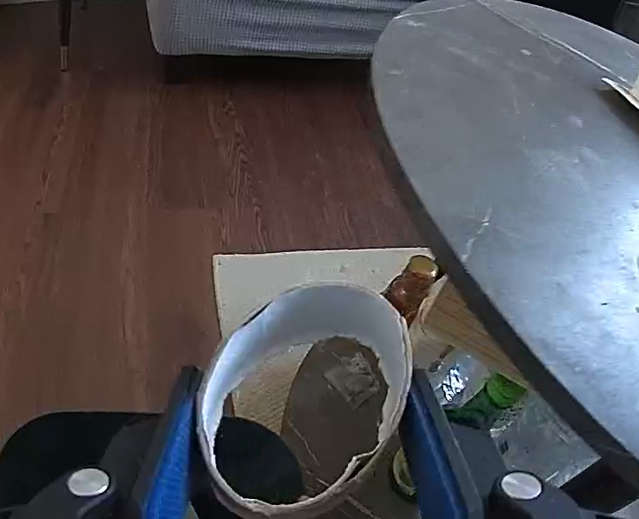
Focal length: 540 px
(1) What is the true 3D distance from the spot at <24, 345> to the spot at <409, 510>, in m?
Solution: 0.544 meters
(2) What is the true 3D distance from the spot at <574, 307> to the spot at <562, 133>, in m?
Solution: 0.125 meters
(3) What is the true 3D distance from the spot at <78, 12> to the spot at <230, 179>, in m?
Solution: 0.883 meters
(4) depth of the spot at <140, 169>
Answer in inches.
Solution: 36.6 inches
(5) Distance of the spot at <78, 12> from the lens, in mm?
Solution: 1337 millimeters
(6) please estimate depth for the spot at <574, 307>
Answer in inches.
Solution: 6.7 inches
